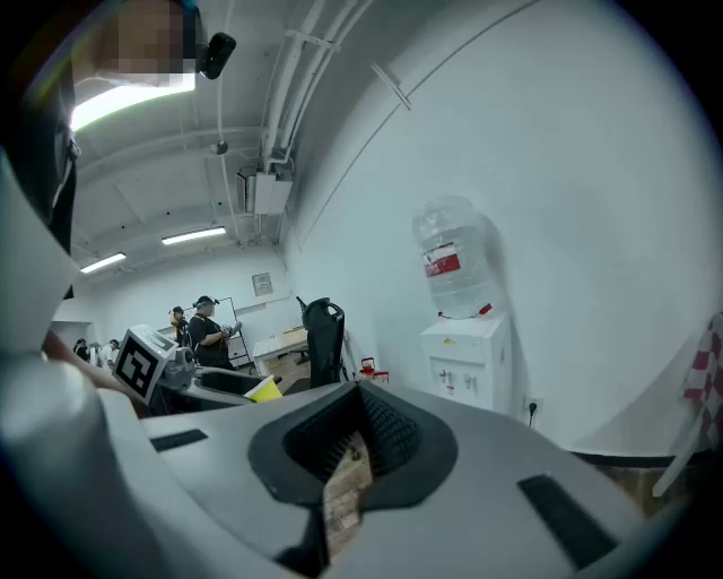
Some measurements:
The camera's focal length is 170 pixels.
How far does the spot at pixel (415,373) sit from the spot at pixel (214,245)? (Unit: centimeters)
Approximately 438.4 cm

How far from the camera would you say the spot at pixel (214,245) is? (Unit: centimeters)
Approximately 298.8 cm

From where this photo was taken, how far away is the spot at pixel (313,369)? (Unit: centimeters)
Approximately 82.5 cm

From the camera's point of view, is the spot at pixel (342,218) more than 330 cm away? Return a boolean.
False

